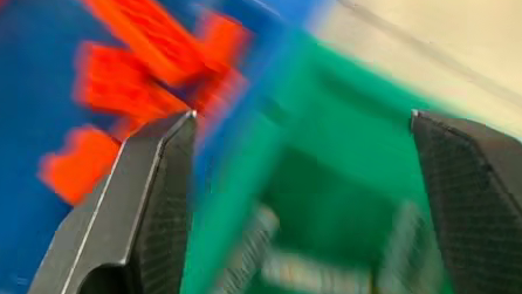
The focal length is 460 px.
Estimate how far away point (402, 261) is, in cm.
20.9
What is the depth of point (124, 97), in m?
0.208
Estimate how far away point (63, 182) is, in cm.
18.9
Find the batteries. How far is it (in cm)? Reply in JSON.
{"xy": [244, 260], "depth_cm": 20.0}
